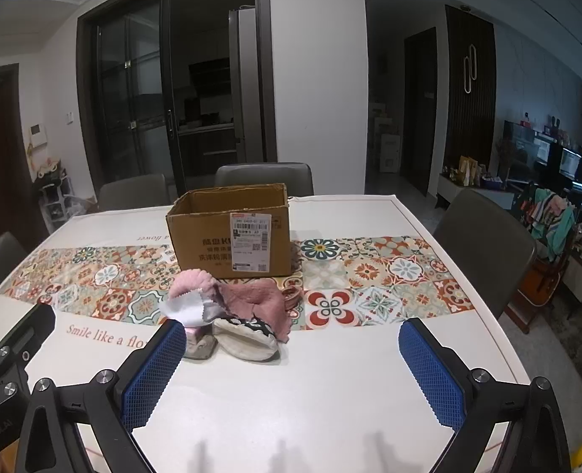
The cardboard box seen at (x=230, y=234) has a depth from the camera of 0.46 metres.
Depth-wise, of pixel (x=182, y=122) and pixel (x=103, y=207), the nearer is pixel (x=103, y=207).
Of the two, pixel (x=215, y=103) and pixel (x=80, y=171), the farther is pixel (x=215, y=103).
